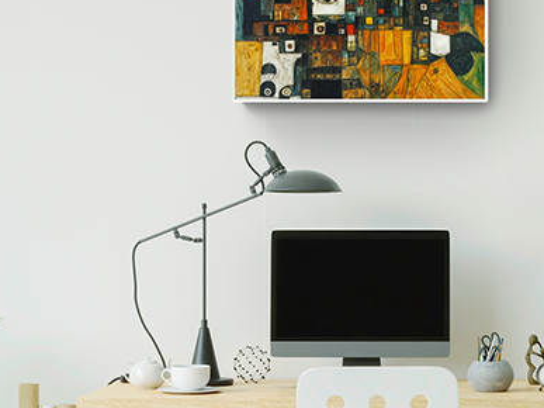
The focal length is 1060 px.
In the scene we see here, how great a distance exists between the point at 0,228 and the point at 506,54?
168 centimetres

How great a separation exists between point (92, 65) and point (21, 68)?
223mm

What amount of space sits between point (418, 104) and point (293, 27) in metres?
0.45

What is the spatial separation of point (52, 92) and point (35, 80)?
6cm

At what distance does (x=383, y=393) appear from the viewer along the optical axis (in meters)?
2.42

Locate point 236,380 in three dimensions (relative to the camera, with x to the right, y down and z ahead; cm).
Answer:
(-10, 53, 321)

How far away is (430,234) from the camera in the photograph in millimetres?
3132

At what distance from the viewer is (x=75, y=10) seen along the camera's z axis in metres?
3.47

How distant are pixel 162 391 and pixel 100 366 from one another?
49 cm

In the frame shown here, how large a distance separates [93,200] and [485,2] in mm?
1367

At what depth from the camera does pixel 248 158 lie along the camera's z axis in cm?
336

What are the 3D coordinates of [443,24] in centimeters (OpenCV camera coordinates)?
(53, -55, 325)

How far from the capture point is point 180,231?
3400 mm

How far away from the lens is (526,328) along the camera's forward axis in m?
3.23

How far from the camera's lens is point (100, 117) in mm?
3446

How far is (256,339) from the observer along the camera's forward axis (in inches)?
132

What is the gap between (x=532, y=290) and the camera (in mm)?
3238

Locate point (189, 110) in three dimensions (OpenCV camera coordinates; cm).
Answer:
(-25, -29, 341)
